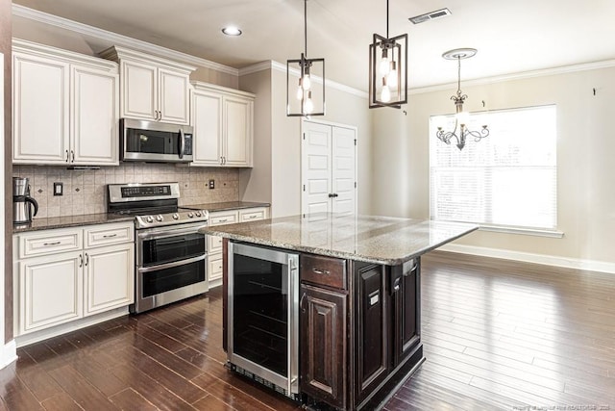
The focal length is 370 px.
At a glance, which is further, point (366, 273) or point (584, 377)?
point (584, 377)

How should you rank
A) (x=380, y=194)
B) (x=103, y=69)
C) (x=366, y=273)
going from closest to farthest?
(x=366, y=273)
(x=103, y=69)
(x=380, y=194)

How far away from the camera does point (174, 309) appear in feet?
12.2

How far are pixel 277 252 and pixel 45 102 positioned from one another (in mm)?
2514

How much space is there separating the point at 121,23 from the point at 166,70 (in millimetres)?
577

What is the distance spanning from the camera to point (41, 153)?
123 inches

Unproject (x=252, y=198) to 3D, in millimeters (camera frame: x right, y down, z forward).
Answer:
(-765, -93, 5148)

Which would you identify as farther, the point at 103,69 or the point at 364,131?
the point at 364,131

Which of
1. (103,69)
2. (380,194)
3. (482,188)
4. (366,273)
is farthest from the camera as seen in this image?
(380,194)

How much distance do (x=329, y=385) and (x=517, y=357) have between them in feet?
5.17

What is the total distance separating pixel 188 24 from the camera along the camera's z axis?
367 centimetres

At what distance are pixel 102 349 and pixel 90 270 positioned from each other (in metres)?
0.72

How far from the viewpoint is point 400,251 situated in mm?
1826

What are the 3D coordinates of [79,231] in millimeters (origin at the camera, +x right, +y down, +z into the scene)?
(-1916, 218, 3123)

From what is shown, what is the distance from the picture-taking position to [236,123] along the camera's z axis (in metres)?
4.89

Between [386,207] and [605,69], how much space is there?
3.71m

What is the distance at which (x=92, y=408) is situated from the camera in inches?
83.6

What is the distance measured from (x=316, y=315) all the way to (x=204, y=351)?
1228 mm

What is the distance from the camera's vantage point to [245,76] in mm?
5168

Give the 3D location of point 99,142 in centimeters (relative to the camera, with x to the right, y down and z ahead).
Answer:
(-196, -59, 351)

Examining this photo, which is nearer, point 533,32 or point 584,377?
point 584,377

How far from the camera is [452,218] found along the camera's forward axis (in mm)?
6316

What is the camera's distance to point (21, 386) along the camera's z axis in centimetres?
234
